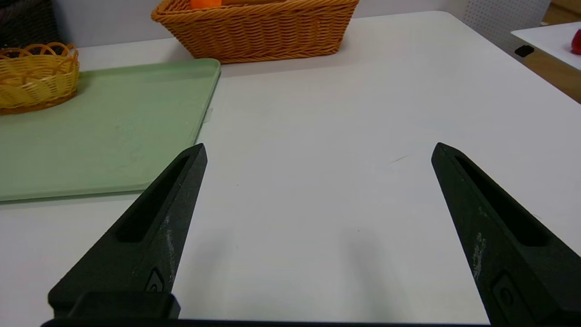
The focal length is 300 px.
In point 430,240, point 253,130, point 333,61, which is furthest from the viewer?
point 333,61

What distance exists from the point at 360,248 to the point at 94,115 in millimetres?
358

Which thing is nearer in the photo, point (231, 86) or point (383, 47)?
point (231, 86)

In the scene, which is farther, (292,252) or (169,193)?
(292,252)

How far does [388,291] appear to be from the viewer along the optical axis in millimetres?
177

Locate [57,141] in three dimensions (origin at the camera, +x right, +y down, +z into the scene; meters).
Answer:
(-0.263, -0.028, 0.328)

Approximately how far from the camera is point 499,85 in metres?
0.348

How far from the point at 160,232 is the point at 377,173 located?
203 mm

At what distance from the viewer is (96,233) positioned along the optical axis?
0.229 meters

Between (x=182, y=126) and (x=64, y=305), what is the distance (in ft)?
0.947

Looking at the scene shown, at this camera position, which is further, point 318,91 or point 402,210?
point 318,91

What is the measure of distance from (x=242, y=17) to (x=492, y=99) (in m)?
0.319

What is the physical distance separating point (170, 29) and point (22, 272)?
327mm

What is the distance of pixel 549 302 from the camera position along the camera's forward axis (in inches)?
2.53

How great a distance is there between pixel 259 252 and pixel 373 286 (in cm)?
7.8

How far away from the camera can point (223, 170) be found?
0.271 meters

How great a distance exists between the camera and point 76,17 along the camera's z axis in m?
0.556

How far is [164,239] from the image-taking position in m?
0.085

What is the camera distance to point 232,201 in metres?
0.243

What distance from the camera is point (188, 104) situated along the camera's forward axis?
367mm

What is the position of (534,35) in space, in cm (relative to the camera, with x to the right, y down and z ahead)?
(81.2, -44.2, 98.6)

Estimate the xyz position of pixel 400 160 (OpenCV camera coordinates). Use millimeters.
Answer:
(96, -6, 263)

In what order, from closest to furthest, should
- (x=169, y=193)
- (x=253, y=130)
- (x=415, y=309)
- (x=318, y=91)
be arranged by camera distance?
(x=169, y=193), (x=415, y=309), (x=253, y=130), (x=318, y=91)
